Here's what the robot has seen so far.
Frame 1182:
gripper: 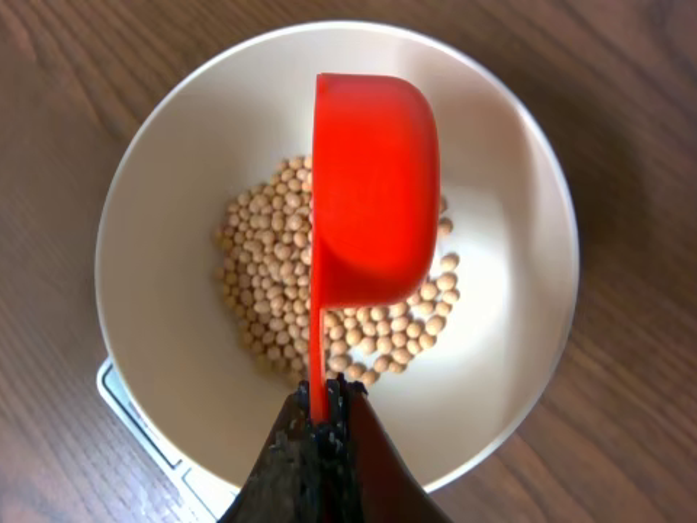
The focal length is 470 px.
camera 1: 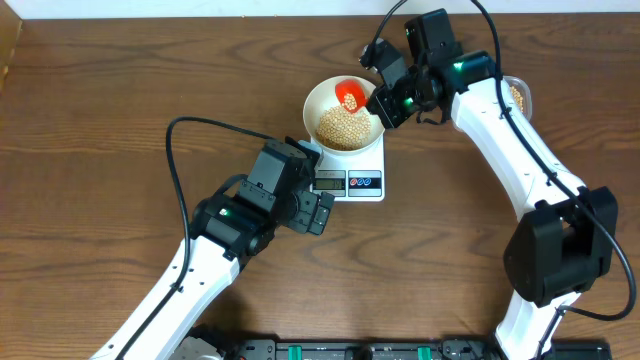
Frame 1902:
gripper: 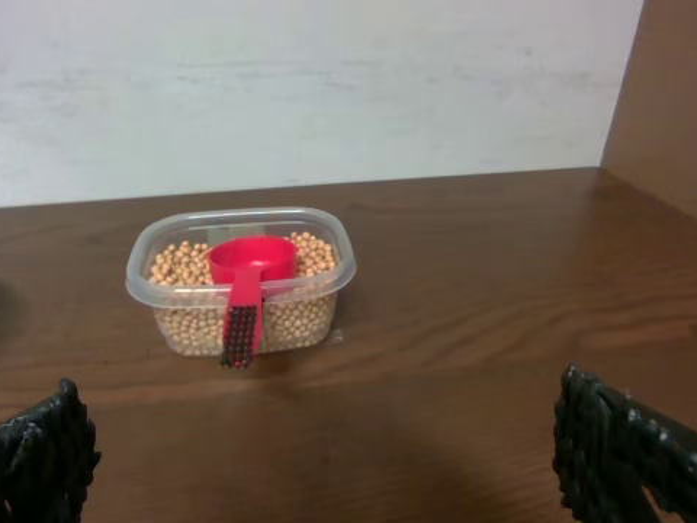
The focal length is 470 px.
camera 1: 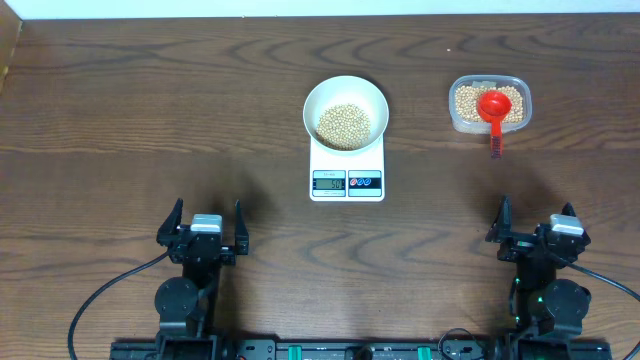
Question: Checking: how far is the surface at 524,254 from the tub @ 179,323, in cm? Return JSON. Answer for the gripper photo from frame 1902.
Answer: {"value_cm": 34.2}

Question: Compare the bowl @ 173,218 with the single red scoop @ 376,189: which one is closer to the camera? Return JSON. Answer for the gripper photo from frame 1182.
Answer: {"value": "single red scoop"}

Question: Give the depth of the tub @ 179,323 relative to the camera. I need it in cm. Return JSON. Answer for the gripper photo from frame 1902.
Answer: {"value_cm": 31.3}

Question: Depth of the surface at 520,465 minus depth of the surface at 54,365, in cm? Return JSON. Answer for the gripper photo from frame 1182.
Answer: {"value_cm": -4.7}

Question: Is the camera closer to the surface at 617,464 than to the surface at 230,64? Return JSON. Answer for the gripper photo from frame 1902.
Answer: {"value": true}

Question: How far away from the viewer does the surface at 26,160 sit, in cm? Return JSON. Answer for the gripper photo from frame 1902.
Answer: {"value_cm": 52.0}

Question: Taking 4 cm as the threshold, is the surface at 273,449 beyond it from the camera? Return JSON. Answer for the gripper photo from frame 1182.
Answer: {"value": true}

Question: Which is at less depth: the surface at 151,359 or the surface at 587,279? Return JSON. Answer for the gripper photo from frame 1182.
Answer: {"value": "surface at 151,359"}

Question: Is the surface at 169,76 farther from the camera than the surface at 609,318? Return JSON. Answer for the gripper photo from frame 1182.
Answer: {"value": true}

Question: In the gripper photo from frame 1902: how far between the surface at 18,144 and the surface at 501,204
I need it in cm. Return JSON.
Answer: {"value_cm": 57.4}

